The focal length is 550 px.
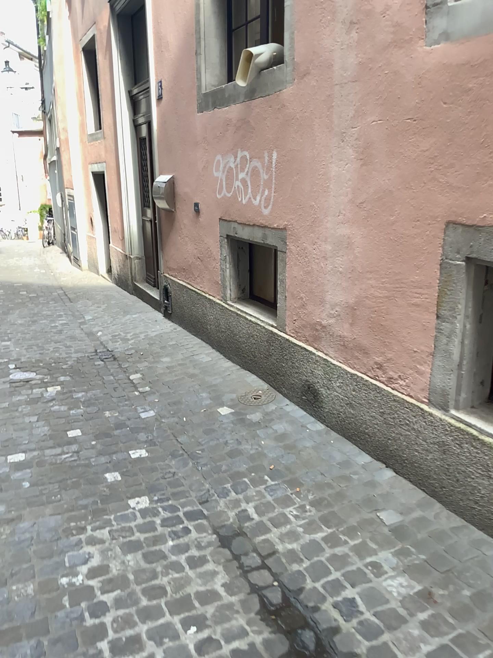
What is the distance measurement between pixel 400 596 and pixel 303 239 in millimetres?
1932

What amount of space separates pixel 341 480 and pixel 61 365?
2763mm

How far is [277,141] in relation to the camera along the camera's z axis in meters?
3.31

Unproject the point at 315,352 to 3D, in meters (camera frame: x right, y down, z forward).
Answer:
(0.41, 0.18, 3.19)

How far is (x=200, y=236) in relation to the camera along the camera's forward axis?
4.60m

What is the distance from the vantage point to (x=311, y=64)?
2877mm

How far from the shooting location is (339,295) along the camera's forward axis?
2.91m

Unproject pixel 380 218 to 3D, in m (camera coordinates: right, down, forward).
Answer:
(0.62, -0.48, 2.53)

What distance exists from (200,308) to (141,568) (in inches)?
114

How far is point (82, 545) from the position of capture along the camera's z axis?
2199 millimetres

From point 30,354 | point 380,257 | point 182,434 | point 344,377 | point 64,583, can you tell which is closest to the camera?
point 64,583

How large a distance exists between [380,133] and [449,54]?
1.52 ft

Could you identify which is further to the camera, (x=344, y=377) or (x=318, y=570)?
(x=344, y=377)

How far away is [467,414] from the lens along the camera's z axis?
87.2 inches

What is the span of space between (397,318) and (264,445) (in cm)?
103

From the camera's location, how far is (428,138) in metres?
2.19

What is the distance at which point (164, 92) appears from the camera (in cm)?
492

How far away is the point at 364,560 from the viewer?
81.6 inches

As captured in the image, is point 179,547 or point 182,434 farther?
point 182,434

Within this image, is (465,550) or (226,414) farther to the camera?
(226,414)

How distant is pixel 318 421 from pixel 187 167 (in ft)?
8.67

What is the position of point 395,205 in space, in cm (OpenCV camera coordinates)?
(67, -52, 242)

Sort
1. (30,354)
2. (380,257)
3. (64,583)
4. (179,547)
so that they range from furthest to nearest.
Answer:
1. (30,354)
2. (380,257)
3. (179,547)
4. (64,583)
